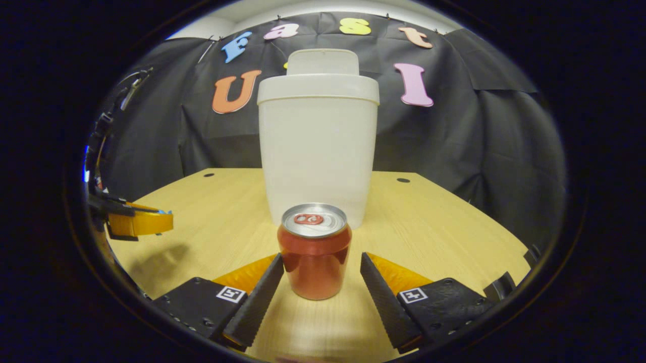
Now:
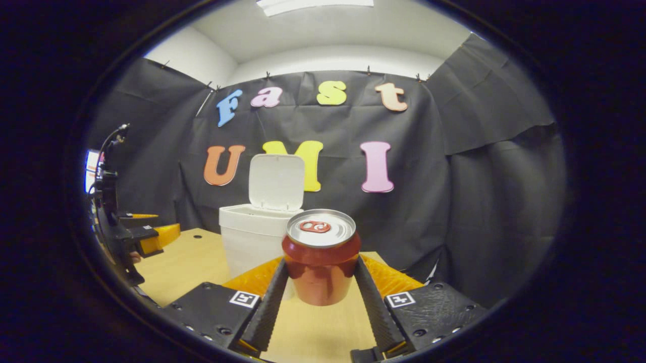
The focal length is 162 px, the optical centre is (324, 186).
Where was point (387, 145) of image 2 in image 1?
[421, 68]
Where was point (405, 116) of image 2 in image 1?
[431, 52]
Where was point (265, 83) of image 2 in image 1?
[277, 23]
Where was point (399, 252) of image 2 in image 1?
[441, 176]
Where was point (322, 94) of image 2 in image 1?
[345, 26]
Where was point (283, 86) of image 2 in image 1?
[299, 22]
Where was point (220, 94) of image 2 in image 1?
[224, 41]
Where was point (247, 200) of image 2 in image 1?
hidden
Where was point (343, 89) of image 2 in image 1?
[366, 25]
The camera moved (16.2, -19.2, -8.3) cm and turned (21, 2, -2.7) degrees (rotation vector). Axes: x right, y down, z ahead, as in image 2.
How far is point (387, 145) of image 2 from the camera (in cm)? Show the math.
In image 1: (421, 68)
Lens distortion: too large to triangulate
Estimated depth ≈ 79.6 cm
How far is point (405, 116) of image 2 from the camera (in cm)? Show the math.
In image 1: (431, 52)
Lens distortion: too large to triangulate
Estimated depth ≈ 78.1 cm
